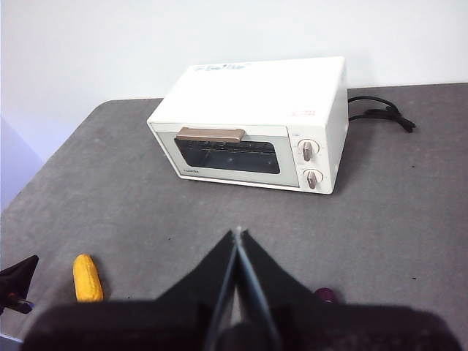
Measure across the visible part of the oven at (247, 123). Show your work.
Actual span ~ 26.8 cm
Endpoints: (244, 63), (252, 185)
Apparent span = sqrt((252 - 244)**2 + (185 - 63)**2) = 122 px
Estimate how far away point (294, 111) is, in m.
0.559
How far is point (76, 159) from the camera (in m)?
1.002
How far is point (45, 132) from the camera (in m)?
1.495
